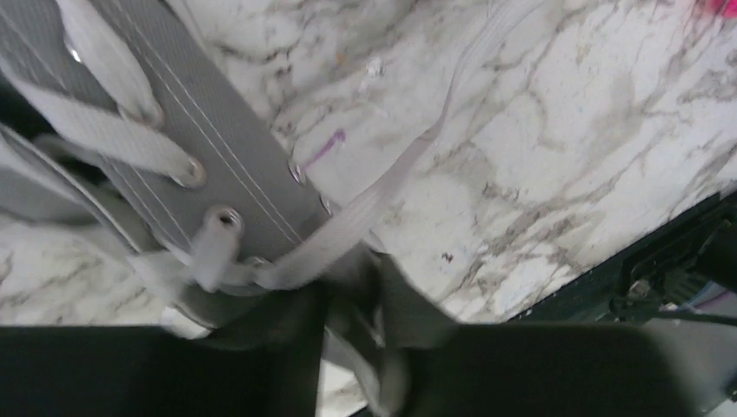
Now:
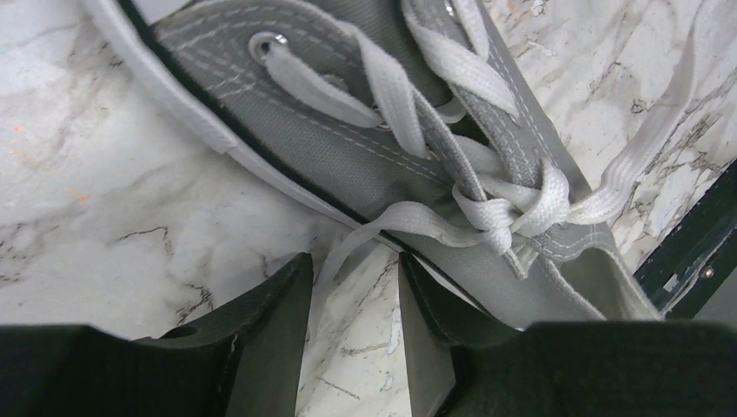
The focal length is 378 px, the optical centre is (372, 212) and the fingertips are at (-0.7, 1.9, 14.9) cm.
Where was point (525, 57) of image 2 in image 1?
[354, 113]
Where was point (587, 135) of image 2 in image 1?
[426, 205]
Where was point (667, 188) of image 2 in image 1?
[517, 273]
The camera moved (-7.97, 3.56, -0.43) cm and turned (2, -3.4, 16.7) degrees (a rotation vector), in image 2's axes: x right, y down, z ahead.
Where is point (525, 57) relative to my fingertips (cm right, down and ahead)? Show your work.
Same point in image 1: (354, 113)
Lens distortion: small
Corrected for the turn = (354, 113) rotated by (-2, 3.4, -16.7) degrees = (351, 133)
Shift in x = 351 - 525 = -174 px
Pixels from centre = 351 - 372 = -21 px
Depth = (focal length · move right - pixels from centre · move ahead) / shift = (378 · (-7.97) - (-21) · (-0.43)) / (-174) = (-3012.66 - 9.03) / (-174) = -3021.69 / (-174) = 17.4 cm
Right of the camera = (x - centre x) · depth / focal length = (525 - 372) · 17.4 / 378 = 7.0 cm
Down from the camera = (y - centre y) · depth / focal length = (57 - 212) · 17.4 / 378 = -7.1 cm
Offset = (right, down, depth) - fingertips = (7.0, -7.1, 17.4) - (-0.7, 1.9, 14.9) = (7.7, -9.0, 2.5) cm
Between the fingers? no
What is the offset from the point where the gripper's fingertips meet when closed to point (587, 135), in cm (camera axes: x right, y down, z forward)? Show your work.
Same point in image 1: (426, 205)
Lens distortion: small
Corrected for the turn = (426, 205) rotated by (-2, 3.4, -16.7) degrees = (446, 199)
Shift in x = 446 - 587 = -141 px
Pixels from centre = 446 - 372 = 74 px
Depth = (focal length · move right - pixels from centre · move ahead) / shift = (378 · (-7.97) - 74 · (-0.43)) / (-141) = (-3012.66 - (-31.82)) / (-141) = -2980.84 / (-141) = 21.1 cm
Right of the camera ≈ 12.2 cm
Down from the camera ≈ -4.3 cm
Offset = (right, down, depth) - fingertips = (12.2, -4.3, 21.1) - (-0.7, 1.9, 14.9) = (12.9, -6.2, 6.2) cm
Between the fingers? no
